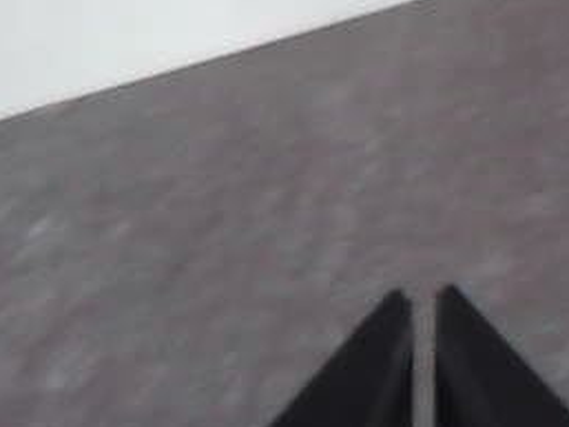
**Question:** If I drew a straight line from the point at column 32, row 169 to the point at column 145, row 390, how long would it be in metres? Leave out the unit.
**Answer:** 0.337

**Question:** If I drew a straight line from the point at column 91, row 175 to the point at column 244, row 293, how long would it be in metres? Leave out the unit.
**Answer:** 0.249

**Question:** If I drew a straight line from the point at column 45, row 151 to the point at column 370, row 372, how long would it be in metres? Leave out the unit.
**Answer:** 0.779

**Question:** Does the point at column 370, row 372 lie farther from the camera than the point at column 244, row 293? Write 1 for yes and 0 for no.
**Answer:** 0

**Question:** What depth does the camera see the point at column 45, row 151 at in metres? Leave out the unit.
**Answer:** 0.850

